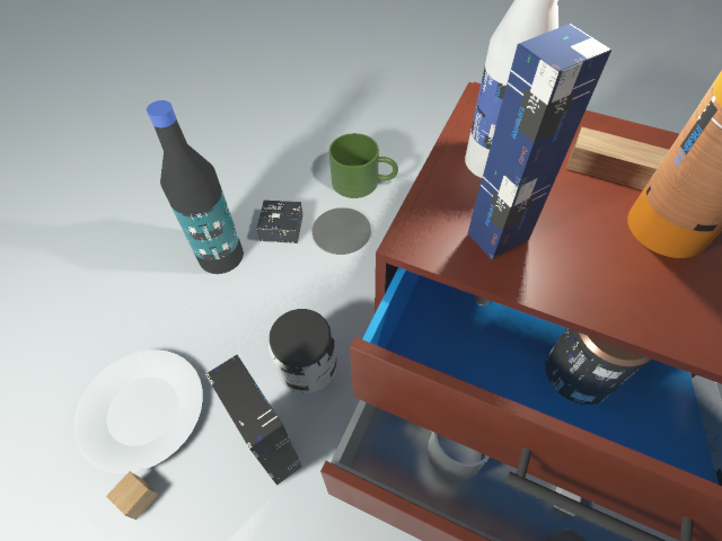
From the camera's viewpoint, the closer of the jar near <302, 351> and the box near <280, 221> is the jar.
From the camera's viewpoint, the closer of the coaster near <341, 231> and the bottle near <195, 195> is the bottle.
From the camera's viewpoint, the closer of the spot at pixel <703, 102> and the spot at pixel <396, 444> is the spot at pixel <703, 102>.
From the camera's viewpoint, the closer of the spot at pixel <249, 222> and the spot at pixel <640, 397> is the spot at pixel <640, 397>.
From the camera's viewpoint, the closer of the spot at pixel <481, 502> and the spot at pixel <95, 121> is the spot at pixel <481, 502>.
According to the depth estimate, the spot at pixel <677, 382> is five hundred forty-four millimetres from the camera.
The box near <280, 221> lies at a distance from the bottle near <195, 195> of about one hundred eighty-nine millimetres.
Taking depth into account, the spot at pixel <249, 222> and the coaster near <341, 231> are one hundred sixty-six millimetres apart.
